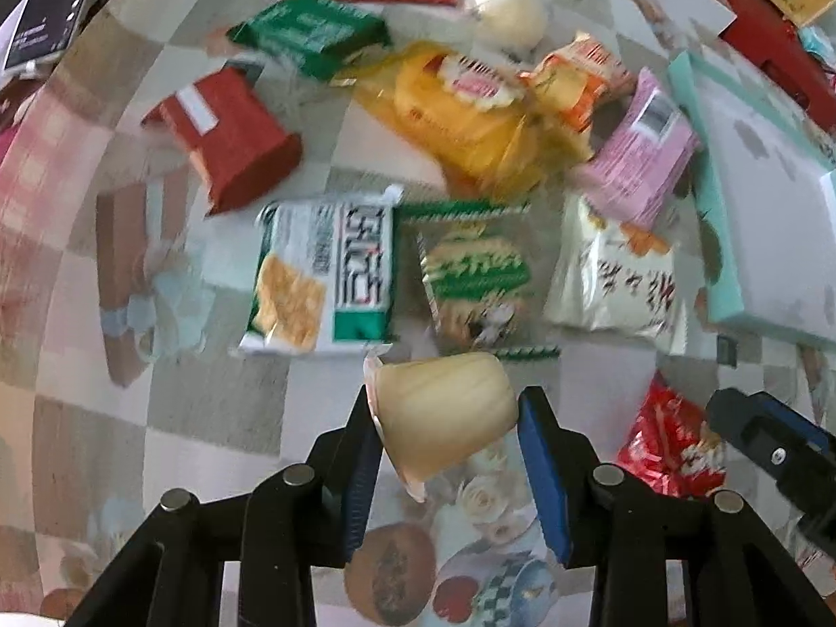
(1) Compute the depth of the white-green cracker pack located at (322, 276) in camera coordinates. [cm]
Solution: 14.9 cm
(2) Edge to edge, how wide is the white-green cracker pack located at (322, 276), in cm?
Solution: 5.2 cm
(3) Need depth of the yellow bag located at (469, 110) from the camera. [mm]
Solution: 168 mm
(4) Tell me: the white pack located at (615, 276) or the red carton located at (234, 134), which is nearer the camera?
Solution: The red carton
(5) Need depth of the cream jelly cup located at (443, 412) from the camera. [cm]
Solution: 9.4 cm
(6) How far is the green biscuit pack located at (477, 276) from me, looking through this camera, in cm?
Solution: 17.2 cm
